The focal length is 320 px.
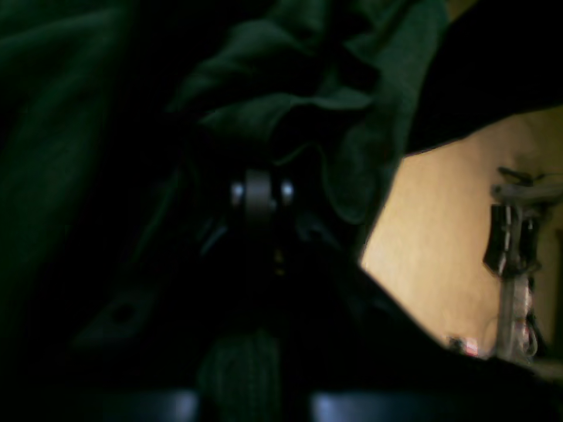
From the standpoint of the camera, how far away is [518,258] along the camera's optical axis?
135.0 cm

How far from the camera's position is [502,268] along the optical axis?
52.56 inches

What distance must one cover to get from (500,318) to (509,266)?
21.1 cm

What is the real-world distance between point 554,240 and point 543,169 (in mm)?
384

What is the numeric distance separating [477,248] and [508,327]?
1.047 feet

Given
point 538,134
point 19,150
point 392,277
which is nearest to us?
point 19,150

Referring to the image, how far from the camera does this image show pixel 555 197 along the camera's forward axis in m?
1.331

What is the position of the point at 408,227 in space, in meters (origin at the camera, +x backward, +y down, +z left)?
(-1.175, 0.060, -0.451)

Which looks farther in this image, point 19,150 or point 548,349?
point 548,349

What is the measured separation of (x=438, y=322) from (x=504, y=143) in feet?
3.128

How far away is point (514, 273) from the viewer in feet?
4.433

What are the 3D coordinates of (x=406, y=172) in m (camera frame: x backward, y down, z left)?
(-1.212, -0.144, -0.458)

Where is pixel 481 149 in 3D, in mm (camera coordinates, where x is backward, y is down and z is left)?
(-1470, -271, -877)

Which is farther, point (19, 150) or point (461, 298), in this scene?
point (461, 298)

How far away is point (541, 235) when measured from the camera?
60.11 inches

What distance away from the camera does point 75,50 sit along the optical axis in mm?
99

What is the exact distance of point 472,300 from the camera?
4.221 ft

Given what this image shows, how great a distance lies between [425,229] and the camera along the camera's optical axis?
1214 millimetres

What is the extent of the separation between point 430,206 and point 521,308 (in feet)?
1.803

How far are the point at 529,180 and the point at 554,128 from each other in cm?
60.8

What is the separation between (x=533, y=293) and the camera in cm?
140.5

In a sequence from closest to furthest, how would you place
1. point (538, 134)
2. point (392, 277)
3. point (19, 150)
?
point (19, 150)
point (392, 277)
point (538, 134)
